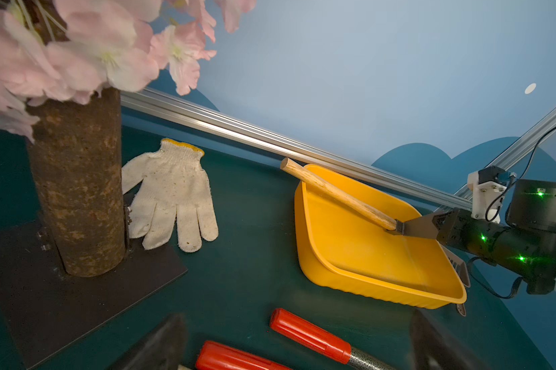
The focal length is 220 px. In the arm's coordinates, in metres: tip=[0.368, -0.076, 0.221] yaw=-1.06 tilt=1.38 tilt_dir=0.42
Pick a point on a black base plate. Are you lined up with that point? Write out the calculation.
Black base plate: pixel (65, 302)
Spot straight below the gripper: below the image
Gap right in the image: about -0.146 m
Gap up in the image: about 0.060 m
Image right, in the arm's axes = (cos(yaw), sin(yaw)) = (cos(-1.06), sin(-1.06)) = (0.489, -0.872)
Image up, in the arm's axes = (-sin(yaw), cos(yaw)) = (0.872, 0.489)
Move = gap right * image right + gap up * image up = -0.146 * (0.489, -0.872) + 0.060 * (0.872, 0.489) = (-0.019, 0.157) m
Goal = tip + move = (0.368, -0.076) + (-0.019, 0.157) = (0.349, 0.081) m
Length of the move = sqrt((-0.019)^2 + 0.157^2) = 0.158 m
Lined up (within 0.02 m)? 0.158 >= 0.02, so no
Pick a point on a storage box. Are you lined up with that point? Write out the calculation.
Storage box: pixel (362, 283)
Spot straight below the gripper: below the image
Gap right in the image: about 0.189 m
Gap up in the image: about 0.136 m
Image right, in the arm's axes = (cos(yaw), sin(yaw)) = (cos(-1.06), sin(-1.06)) = (0.489, -0.872)
Image up, in the arm's axes = (-sin(yaw), cos(yaw)) = (0.872, 0.489)
Move = gap right * image right + gap up * image up = 0.189 * (0.489, -0.872) + 0.136 * (0.872, 0.489) = (0.211, -0.098) m
Goal = tip + move = (0.368, -0.076) + (0.211, -0.098) = (0.579, -0.174) m
Length of the move = sqrt(0.211^2 + (-0.098)^2) = 0.233 m
Lined up (within 0.02 m)? 0.233 >= 0.02, so no
